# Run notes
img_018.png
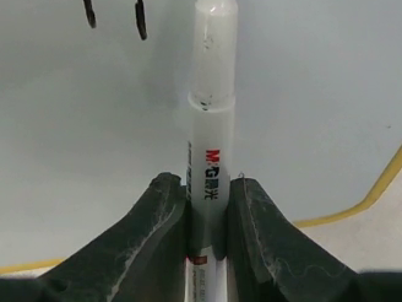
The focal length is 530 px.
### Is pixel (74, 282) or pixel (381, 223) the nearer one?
Pixel (74, 282).

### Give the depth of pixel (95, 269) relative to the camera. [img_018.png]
8.2 cm from the camera.

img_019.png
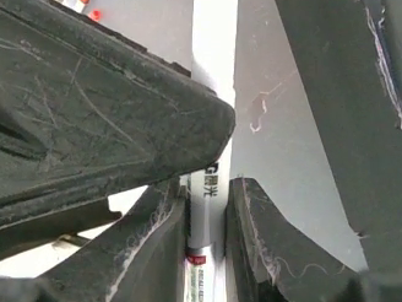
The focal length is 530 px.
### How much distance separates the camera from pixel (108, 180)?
It's about 10.0 cm away.

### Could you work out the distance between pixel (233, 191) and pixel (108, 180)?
Roughly 3.5 cm.

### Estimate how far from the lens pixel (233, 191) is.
It's about 12.4 cm away.

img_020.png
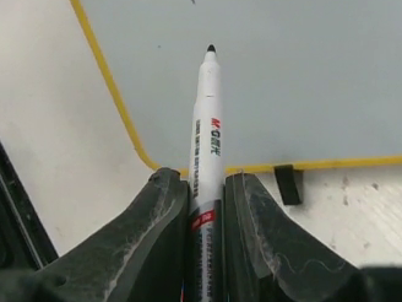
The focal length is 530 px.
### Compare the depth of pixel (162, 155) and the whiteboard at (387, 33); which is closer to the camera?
Should be the whiteboard at (387, 33).

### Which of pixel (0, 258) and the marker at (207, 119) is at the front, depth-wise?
The marker at (207, 119), by the look of it.

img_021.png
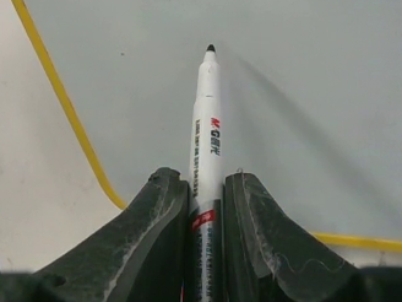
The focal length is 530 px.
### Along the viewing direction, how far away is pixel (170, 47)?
22.3 cm.

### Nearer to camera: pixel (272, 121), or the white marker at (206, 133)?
Going with the white marker at (206, 133).

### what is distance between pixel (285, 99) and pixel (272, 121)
Looks like 1.3 cm.

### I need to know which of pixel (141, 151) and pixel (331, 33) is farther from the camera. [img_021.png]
Pixel (141, 151).

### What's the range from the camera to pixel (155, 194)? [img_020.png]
I'd say 12.0 cm.

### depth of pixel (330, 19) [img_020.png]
29.9 cm or so.

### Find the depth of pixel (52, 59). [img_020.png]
54.8 cm.

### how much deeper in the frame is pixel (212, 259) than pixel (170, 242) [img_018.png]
By about 3.6 cm.

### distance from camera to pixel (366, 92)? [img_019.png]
Close to 30.6 cm.

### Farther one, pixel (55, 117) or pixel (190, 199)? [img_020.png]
Pixel (55, 117) is more distant.

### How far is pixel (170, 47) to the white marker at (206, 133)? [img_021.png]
About 7.6 cm, straight-line.

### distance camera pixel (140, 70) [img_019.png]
It's 9.5 cm away.

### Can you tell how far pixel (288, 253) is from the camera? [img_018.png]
The camera is 8.8 cm from pixel (288, 253).

